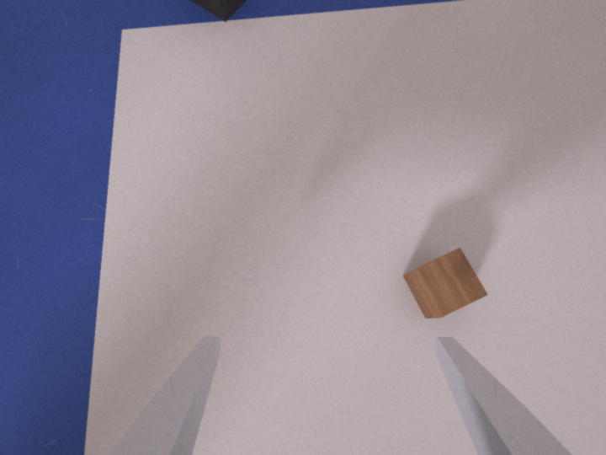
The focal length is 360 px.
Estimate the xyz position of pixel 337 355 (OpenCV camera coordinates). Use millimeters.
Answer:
(20, 72, 200)

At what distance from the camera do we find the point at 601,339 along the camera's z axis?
19.7 cm

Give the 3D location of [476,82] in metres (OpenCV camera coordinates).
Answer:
(0.118, -0.098, 0.242)

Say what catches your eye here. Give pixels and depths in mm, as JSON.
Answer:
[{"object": "cube", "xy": [444, 285], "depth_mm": 182}]

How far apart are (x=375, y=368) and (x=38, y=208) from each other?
234 millimetres

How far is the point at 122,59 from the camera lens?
26.0 cm

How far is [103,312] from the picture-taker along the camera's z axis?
0.696 feet

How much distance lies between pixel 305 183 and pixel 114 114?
0.14m

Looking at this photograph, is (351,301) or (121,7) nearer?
(351,301)

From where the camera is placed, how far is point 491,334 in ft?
0.66

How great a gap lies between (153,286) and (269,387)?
0.09 meters

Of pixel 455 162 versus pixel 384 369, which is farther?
pixel 455 162

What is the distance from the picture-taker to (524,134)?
0.23 m

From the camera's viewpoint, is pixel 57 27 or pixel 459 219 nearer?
pixel 459 219

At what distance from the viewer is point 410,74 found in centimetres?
24.6

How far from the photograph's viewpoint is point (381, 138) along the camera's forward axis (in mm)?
234

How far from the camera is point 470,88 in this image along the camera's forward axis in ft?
0.79

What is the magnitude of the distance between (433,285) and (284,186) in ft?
0.35
